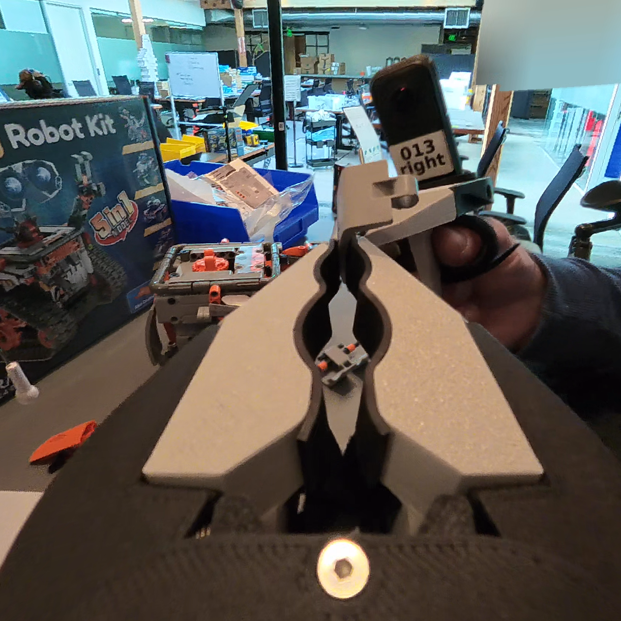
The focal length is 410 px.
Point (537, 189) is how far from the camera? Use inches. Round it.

142 inches.

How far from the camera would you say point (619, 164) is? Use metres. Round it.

3.57 metres.

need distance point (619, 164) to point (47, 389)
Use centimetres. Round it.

474 centimetres.

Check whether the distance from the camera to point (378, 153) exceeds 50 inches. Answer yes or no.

Yes.

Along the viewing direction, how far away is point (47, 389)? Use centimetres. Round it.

39 centimetres.

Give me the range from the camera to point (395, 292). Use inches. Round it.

4 inches.

